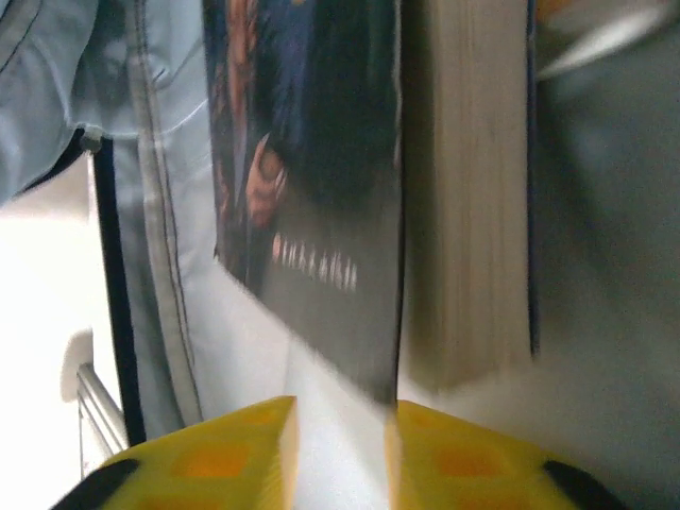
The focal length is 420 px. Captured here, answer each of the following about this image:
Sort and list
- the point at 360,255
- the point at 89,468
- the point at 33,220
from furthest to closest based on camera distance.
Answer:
the point at 89,468 → the point at 33,220 → the point at 360,255

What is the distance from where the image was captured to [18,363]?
513 mm

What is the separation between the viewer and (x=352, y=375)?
0.088 meters

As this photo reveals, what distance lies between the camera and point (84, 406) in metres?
0.562

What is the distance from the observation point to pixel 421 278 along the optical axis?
0.238 ft

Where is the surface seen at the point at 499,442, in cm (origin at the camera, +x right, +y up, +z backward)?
(2.7, -3.1, -7.0)

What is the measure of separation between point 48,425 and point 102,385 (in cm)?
13.0

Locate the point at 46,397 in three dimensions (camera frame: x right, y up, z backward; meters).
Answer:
(-0.388, -0.184, -0.547)

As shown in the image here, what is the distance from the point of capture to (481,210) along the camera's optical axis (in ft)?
0.225

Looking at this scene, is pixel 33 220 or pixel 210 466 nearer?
pixel 210 466

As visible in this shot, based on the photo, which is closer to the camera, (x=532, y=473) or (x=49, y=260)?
(x=532, y=473)

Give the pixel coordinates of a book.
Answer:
(320, 191)

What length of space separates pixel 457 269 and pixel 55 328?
23.88 inches

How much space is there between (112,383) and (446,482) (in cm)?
48.8

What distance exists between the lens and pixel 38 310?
0.512 m

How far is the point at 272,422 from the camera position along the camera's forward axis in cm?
7.8

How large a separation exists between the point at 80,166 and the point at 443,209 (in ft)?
1.817

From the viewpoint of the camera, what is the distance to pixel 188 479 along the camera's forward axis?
0.198ft
